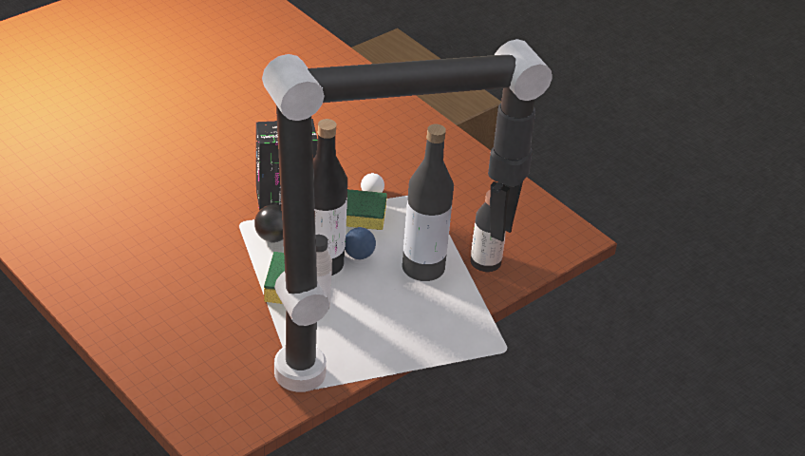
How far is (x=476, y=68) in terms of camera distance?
2.108 m

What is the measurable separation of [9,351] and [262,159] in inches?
53.34

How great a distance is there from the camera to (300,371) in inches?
92.19

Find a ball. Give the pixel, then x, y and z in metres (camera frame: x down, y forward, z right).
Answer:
[360, 243], at (0.027, 2.565, -0.073)

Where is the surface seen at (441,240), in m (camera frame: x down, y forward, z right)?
(0.022, 2.522, 0.067)

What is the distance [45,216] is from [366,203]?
1.886ft

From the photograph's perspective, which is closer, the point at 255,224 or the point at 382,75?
the point at 382,75

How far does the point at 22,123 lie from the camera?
2838 mm

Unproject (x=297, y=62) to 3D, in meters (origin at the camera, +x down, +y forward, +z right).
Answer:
(-0.224, 2.002, -0.142)

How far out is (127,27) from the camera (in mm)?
3111

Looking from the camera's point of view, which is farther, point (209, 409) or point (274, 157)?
point (274, 157)

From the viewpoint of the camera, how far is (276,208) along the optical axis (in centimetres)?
259.2

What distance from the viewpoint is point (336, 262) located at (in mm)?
2554

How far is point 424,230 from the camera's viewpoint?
2.495 metres

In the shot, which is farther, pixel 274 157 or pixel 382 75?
pixel 274 157

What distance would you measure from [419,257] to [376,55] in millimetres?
1773

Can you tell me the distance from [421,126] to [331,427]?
3.110ft

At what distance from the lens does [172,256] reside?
8.462 feet
